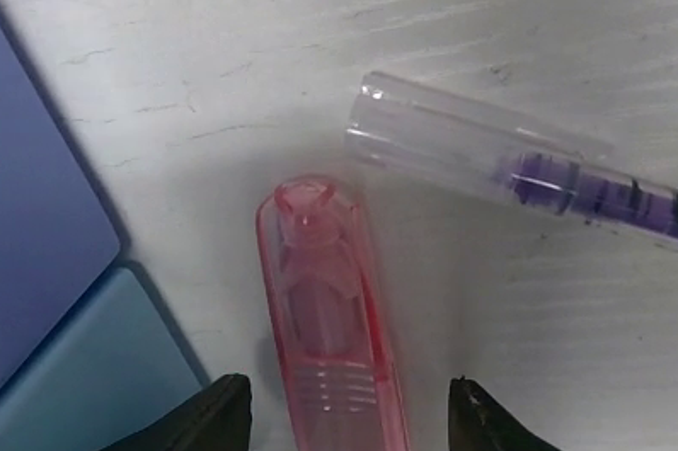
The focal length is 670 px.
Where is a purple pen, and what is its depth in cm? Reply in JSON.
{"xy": [639, 208], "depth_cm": 11.5}
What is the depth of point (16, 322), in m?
0.114
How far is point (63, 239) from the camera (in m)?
0.126
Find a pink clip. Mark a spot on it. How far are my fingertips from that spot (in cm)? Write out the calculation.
Where the fingertips would meet: pixel (346, 391), depth ≈ 14.9 cm
Pink clip: pixel (334, 351), depth ≈ 14.1 cm
Forward = object depth - fingertip depth = 14.1 - 14.9 = -0.8 cm
Right of the fingertips ≈ -0.2 cm
Down from the fingertips ≈ -0.9 cm
Distance = √(forward² + right² + down²) = √((-0.8)² + (-0.2)² + (-0.9)²) = 1.2 cm
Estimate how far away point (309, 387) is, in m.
0.148
